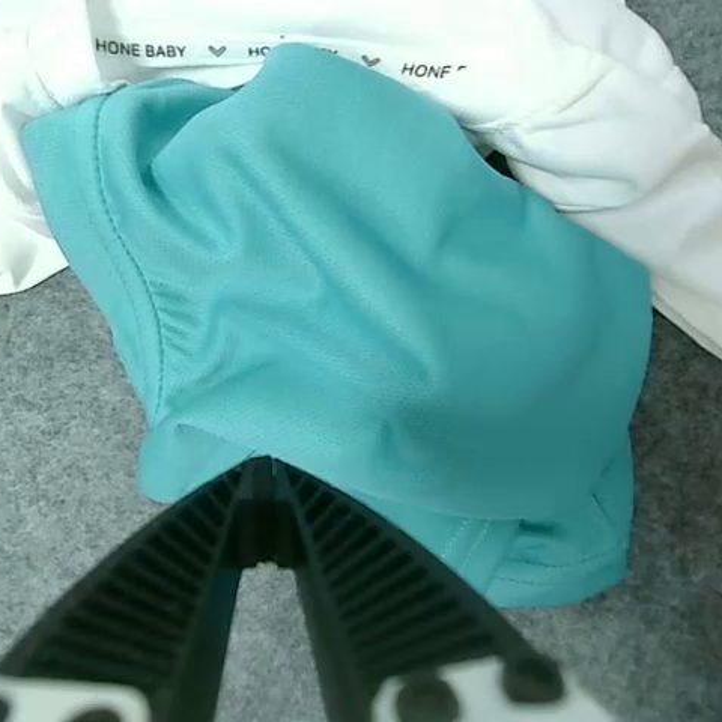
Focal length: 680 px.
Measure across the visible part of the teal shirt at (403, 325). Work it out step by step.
Real span ~ 18.2 cm
Edges: (46, 215), (637, 397)
Apparent span = sqrt((637 - 46)**2 + (397 - 215)**2) = 618 px
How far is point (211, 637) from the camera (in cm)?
9.2
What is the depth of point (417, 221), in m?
0.176
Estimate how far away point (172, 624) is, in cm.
8.6
